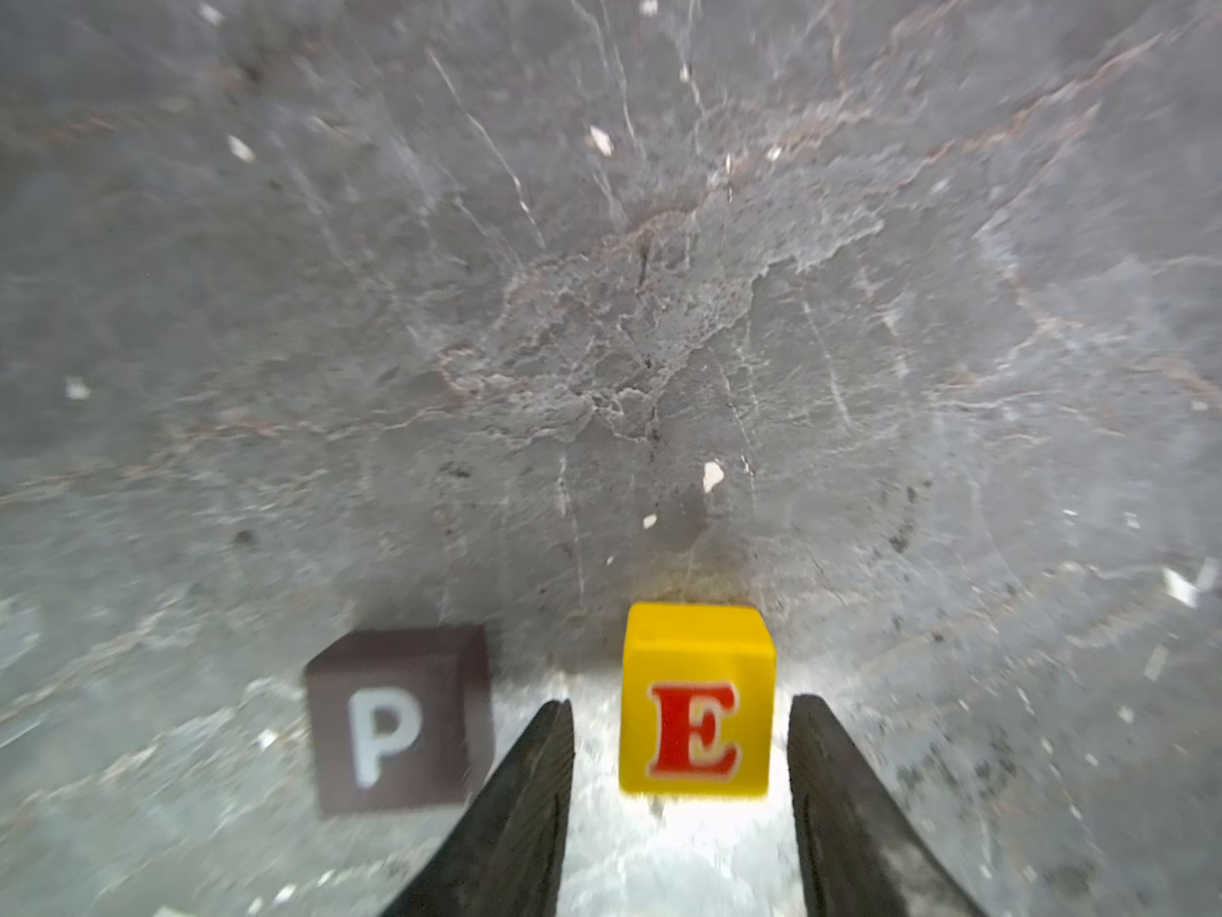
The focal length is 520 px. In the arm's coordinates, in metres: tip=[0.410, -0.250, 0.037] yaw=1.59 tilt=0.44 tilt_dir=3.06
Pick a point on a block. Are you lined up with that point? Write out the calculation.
Block: at (700, 651)
Spot straight below the gripper: (681, 730)
Offset right in the picture ≈ 0.003 m
Offset up in the picture ≈ 0.014 m
Picture right, in the arm's axes = (cos(yaw), sin(yaw)) = (cos(1.59), sin(1.59)) = (-0.019, 1.000)
Picture up, in the arm's axes = (-sin(yaw), cos(yaw)) = (-1.000, -0.019)
Move = offset right × picture right + offset up × picture up = 0.003 × (-0.019, 1.000) + 0.014 × (-1.000, -0.019) = (-0.014, 0.003) m
Goal = tip + move = (0.410, -0.250) + (-0.014, 0.003) = (0.396, -0.247) m
Distance to move = √((-0.014)² + 0.003²) = 0.014 m
Lined up (within 0.02 m)? 0.014 < 0.02, so yes
